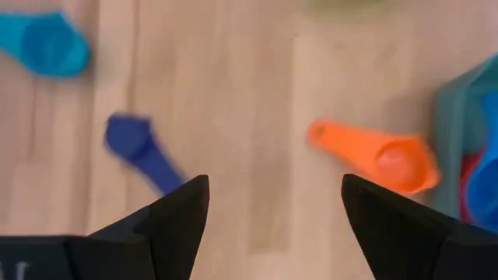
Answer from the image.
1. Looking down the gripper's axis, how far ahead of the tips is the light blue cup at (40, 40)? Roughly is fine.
198 millimeters
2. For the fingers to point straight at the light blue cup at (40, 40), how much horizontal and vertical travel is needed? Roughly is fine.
240 millimeters to the left, 65 millimeters up
